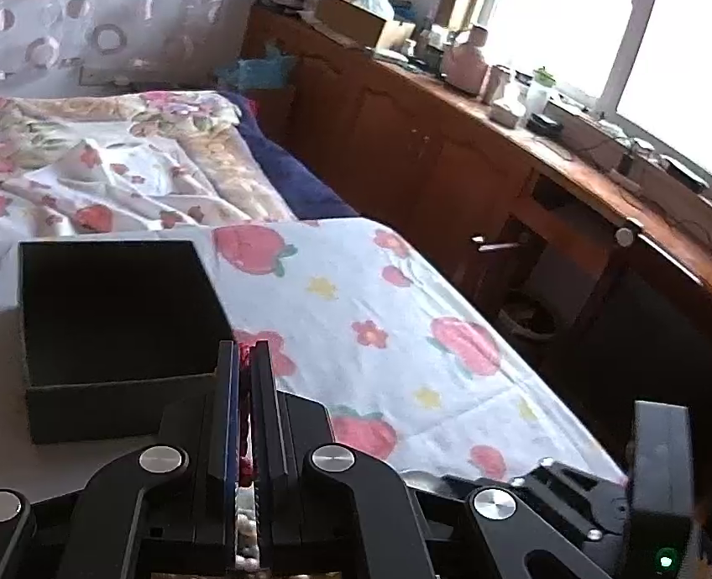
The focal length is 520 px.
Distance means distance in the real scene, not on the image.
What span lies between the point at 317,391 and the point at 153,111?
117.5 cm

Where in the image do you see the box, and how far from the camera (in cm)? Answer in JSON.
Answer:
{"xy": [120, 338], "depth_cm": 33.2}

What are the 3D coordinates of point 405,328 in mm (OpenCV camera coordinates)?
(46, 36, 475)

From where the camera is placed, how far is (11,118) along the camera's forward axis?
101.4 cm

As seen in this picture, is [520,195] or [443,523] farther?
[520,195]

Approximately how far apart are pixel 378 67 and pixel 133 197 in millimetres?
1094

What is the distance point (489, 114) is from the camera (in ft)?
5.098

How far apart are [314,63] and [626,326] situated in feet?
5.136

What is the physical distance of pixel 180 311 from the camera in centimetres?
36.3

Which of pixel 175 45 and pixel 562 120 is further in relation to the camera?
pixel 175 45

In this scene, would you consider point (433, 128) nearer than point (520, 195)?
No

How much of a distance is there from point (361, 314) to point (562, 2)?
1830 mm

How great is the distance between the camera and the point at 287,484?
81 mm

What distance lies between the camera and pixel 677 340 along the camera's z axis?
2.502 ft

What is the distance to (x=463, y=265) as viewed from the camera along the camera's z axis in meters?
1.201

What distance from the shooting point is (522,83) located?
1702 millimetres

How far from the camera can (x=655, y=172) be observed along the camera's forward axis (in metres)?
1.422

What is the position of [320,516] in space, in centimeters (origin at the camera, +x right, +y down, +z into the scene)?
(-0.4, 3.6, 7.6)
